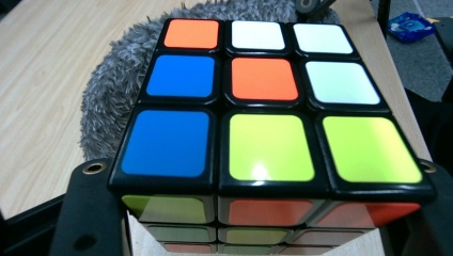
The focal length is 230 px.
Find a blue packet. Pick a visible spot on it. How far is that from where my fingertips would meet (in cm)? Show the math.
Where the fingertips would meet: at (247, 132), depth: about 11.2 cm
Blue packet: at (410, 27), depth: about 109.5 cm
Forward = object depth - fingertip depth = 109.5 - 11.2 = 98.3 cm
Right of the fingertips: about 86.7 cm
Down from the fingertips: about -48.4 cm
Straight-line distance = sqrt(forward^2 + right^2 + down^2) = sqrt(98.3^2 + 86.7^2 + (-48.4)^2) = 139.7 cm
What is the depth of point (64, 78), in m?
0.295
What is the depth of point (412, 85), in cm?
98.1
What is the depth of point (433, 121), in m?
0.259
